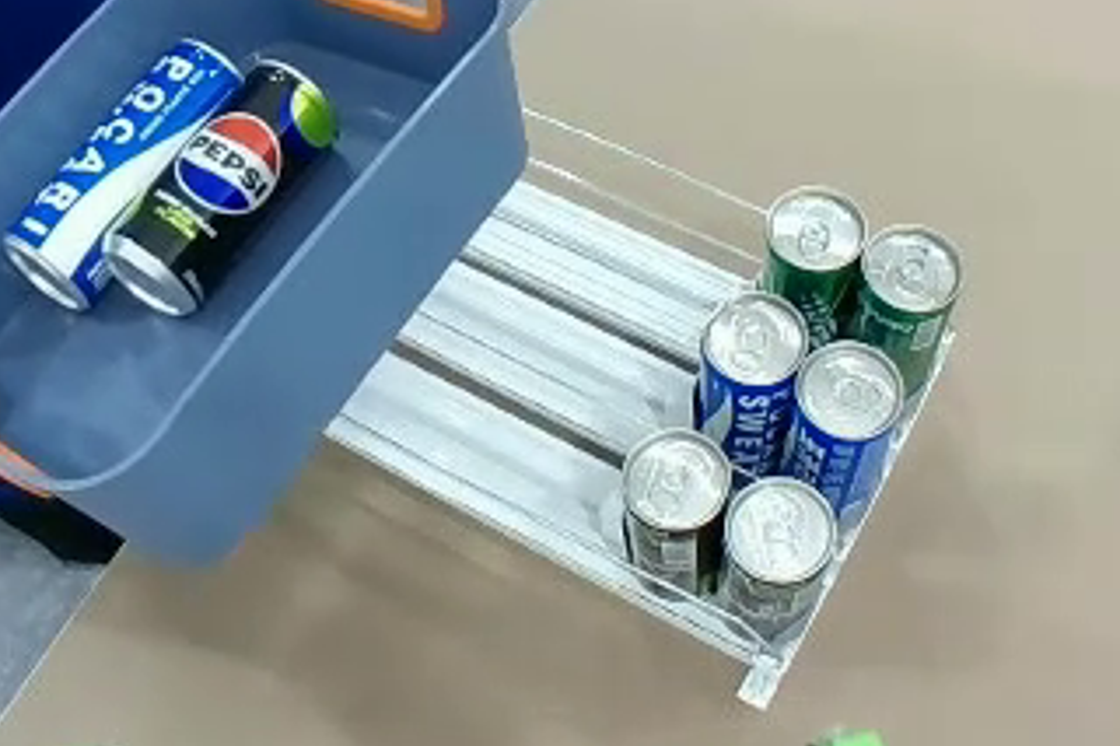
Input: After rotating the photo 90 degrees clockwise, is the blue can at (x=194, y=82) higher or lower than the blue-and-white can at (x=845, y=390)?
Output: higher
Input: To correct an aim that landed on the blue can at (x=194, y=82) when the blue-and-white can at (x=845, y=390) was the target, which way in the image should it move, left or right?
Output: right
